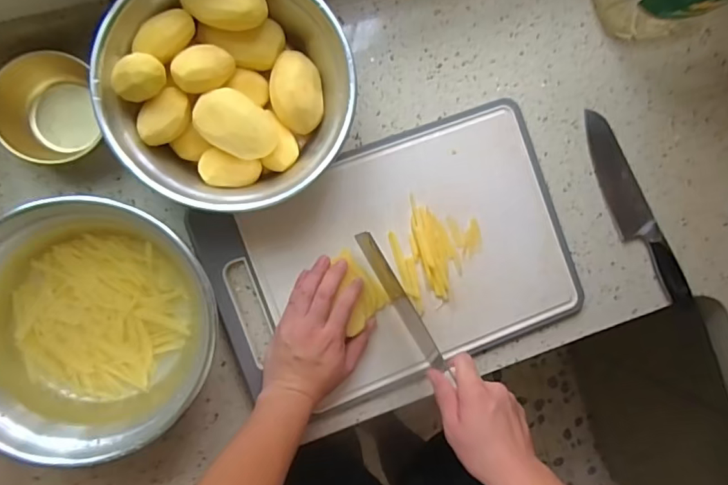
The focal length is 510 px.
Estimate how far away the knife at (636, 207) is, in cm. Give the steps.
Edge pixels: (583, 113), (677, 304)
Actual size across the view ≈ 27.9 cm
Size in pixels = sqrt((677 - 583)^2 + (304 - 113)^2) = 213 px
Depth = focal length * actual size / size in pixels = 510 * 27.9 / 213 = 66.8 cm
